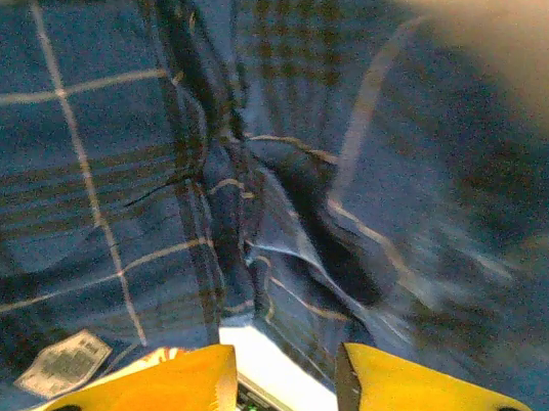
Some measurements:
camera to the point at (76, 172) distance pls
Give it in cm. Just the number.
20.3
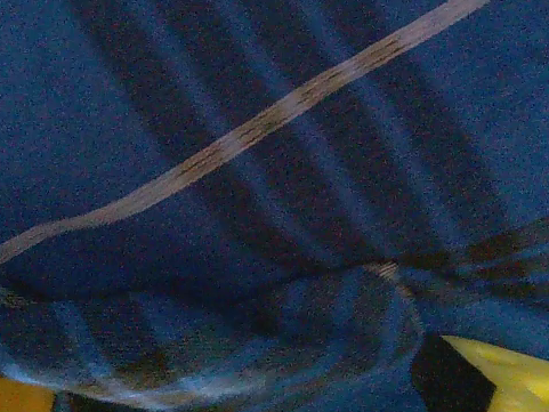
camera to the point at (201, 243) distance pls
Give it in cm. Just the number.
8.3
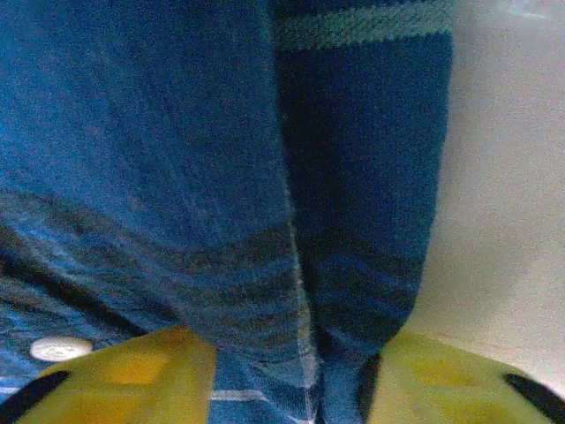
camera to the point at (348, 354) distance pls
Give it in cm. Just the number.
7.5
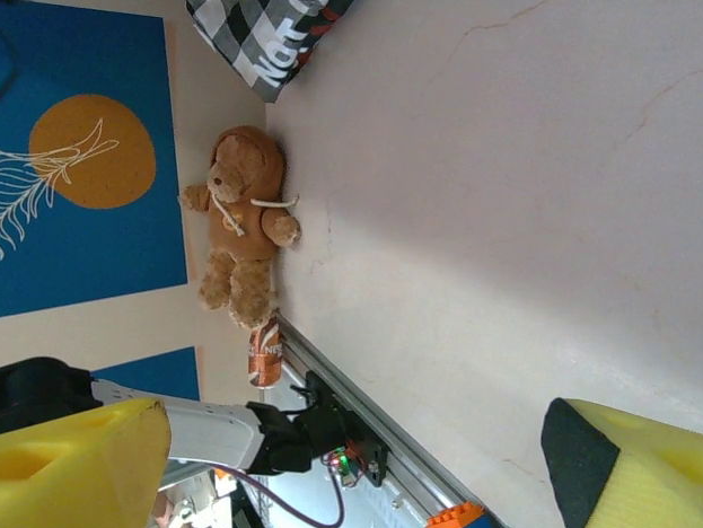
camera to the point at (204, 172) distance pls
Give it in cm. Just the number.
72.1
